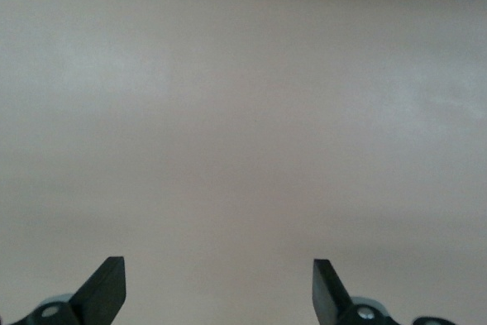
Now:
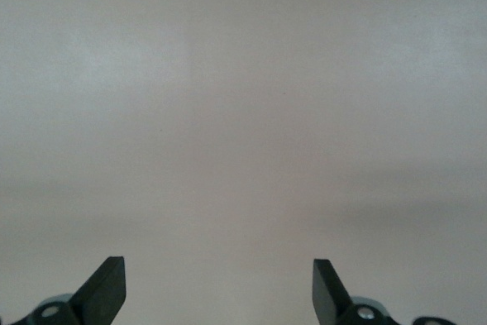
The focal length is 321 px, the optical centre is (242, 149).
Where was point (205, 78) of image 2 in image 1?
[182, 95]
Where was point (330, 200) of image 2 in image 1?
[286, 229]
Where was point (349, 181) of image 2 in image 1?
[306, 213]
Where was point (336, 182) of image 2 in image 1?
[293, 212]
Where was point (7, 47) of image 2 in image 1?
out of view
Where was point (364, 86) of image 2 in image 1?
[330, 125]
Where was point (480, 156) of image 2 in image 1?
[430, 206]
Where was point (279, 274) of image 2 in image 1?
[228, 296]
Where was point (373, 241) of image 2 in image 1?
hidden
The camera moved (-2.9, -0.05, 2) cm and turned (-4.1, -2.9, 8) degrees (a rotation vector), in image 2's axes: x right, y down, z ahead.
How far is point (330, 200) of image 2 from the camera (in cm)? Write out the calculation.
Same point in image 1: (286, 229)
Lens distortion: small
With the camera's turn undone = (286, 229) rotated by (4.1, 2.9, -8) degrees = (311, 198)
Disparity in x = 311 - 330 = -19 px
Pixels from centre = 311 - 242 = 69 px
Depth = (focal length × move right - pixels from centre × move ahead) / disparity = (321 × (-2.9) - 69 × 2) / (-19) = (-930.9 - 138) / (-19) = -1068.9 / (-19) = 56.3 cm
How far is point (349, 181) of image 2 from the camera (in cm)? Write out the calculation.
Same point in image 1: (306, 213)
Lens distortion: small
With the camera's turn undone = (306, 213) rotated by (4.1, 2.9, -8) degrees = (329, 179)
Disparity in x = 329 - 349 = -20 px
Pixels from centre = 329 - 242 = 87 px
Depth = (focal length × move right - pixels from centre × move ahead) / disparity = (321 × (-2.9) - 87 × 2) / (-20) = (-930.9 - 174) / (-20) = -1104.9 / (-20) = 55.2 cm
